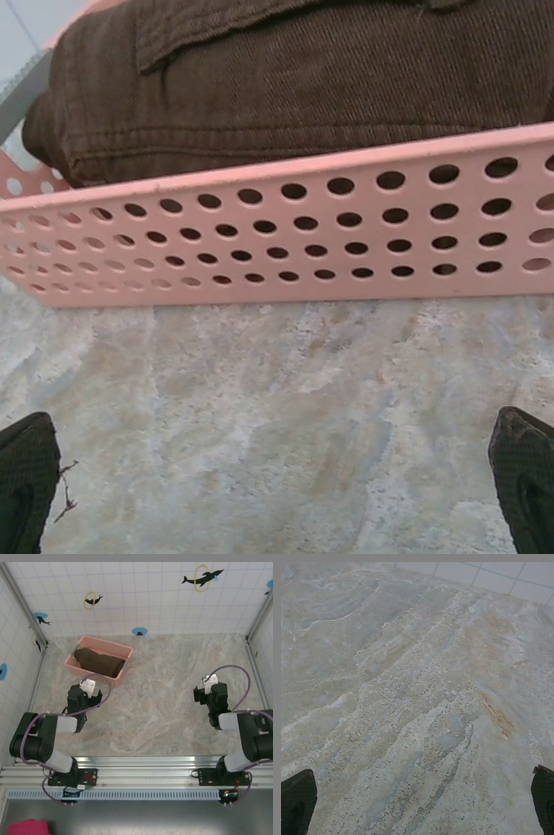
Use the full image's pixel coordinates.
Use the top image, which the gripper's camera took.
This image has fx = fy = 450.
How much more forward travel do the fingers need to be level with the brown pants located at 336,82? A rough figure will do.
9 cm.
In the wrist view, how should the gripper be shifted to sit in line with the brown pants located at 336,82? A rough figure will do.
2 cm right; 6 cm up.
